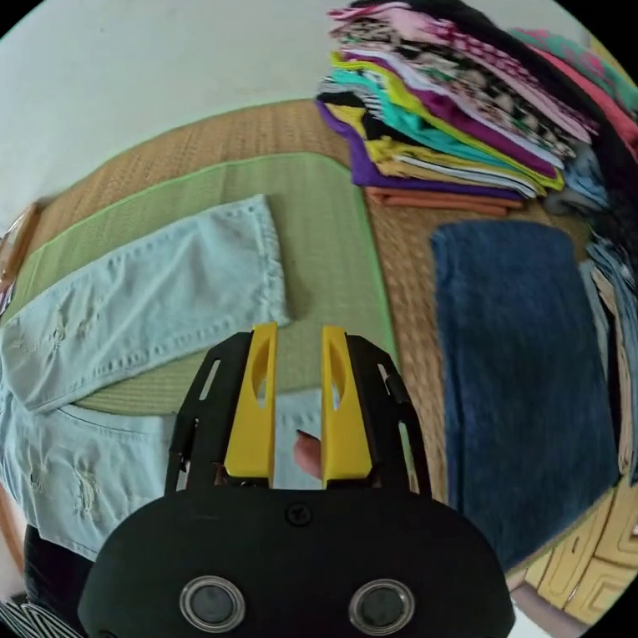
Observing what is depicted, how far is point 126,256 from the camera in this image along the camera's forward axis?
304 millimetres

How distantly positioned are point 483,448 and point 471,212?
13.74 inches

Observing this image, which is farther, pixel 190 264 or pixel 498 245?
pixel 190 264

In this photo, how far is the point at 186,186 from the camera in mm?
355

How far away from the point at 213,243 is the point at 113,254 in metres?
0.216

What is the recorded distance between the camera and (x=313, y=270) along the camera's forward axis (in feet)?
0.938

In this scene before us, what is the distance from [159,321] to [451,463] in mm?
385

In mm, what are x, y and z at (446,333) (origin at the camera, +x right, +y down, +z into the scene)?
(133, 13, 224)

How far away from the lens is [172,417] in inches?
8.90

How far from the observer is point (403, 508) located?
0.043 m

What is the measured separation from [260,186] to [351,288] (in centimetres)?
23.4

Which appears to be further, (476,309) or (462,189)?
(462,189)

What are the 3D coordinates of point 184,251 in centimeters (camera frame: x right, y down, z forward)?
(-19.3, -10.1, 29.9)

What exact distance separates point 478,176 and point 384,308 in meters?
0.258

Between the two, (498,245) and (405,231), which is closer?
(498,245)

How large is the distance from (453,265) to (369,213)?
161mm

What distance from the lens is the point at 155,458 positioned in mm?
201

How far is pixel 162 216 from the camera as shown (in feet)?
1.088

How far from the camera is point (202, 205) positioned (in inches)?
13.14

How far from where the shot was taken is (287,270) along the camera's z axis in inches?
11.28

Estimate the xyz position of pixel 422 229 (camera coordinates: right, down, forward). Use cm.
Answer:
(15.2, -13.1, 31.2)
